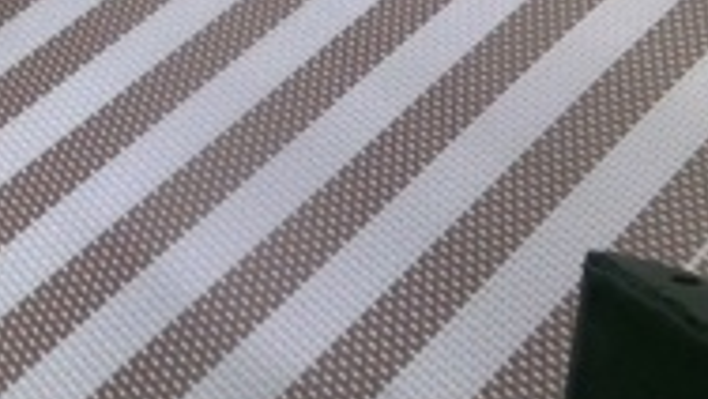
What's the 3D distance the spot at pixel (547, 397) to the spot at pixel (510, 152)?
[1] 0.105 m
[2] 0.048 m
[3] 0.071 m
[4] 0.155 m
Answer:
[2] 0.048 m
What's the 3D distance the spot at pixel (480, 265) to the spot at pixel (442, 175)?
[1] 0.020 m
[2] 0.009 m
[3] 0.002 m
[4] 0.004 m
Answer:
[1] 0.020 m
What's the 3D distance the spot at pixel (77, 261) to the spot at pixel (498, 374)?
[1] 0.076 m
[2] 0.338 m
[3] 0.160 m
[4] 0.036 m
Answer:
[1] 0.076 m
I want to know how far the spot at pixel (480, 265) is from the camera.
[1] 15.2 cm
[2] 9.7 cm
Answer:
[1] 15.2 cm
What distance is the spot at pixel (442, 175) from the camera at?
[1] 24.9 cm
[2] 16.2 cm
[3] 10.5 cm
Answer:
[2] 16.2 cm
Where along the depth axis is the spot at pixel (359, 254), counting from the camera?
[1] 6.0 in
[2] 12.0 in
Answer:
[1] 6.0 in
